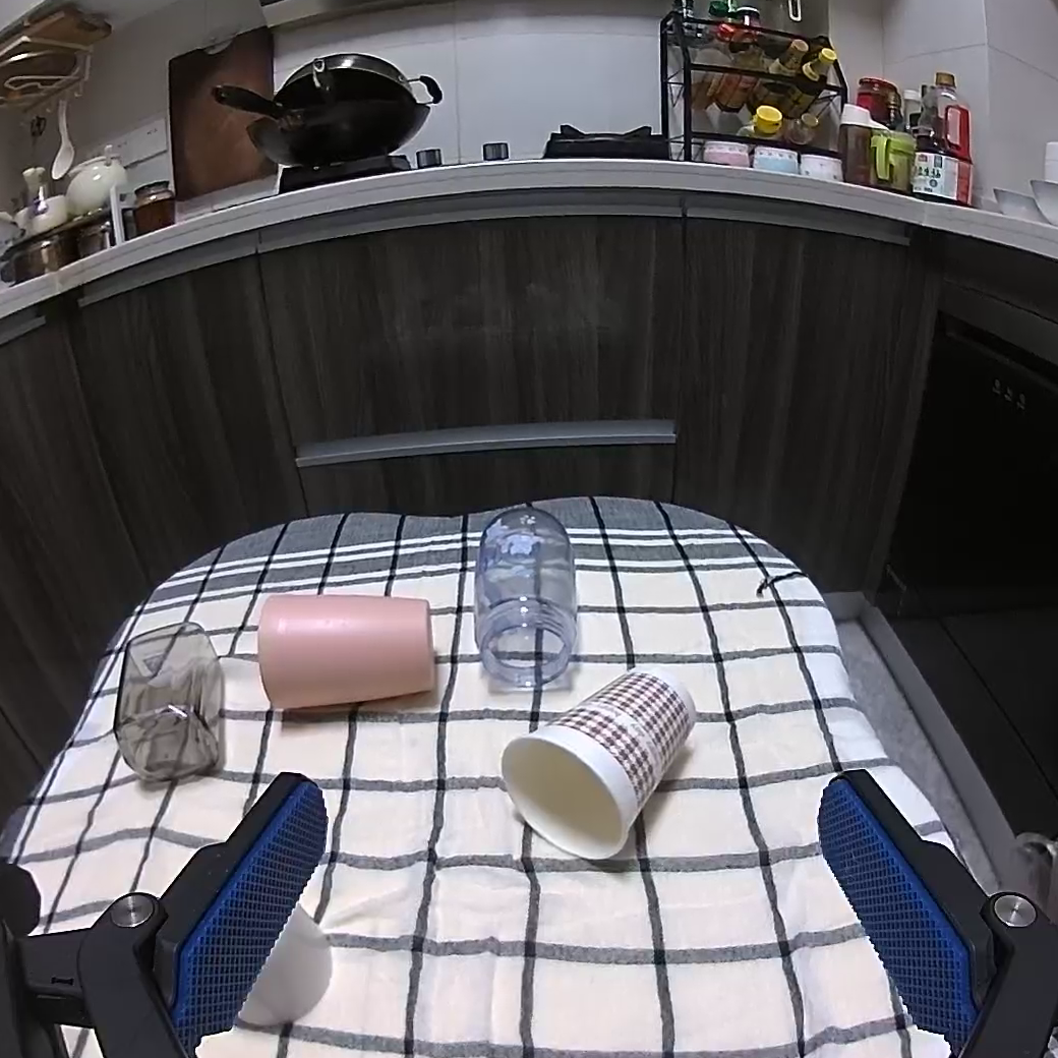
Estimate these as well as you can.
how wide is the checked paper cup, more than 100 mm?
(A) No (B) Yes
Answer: A
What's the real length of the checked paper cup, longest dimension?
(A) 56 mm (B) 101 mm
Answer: B
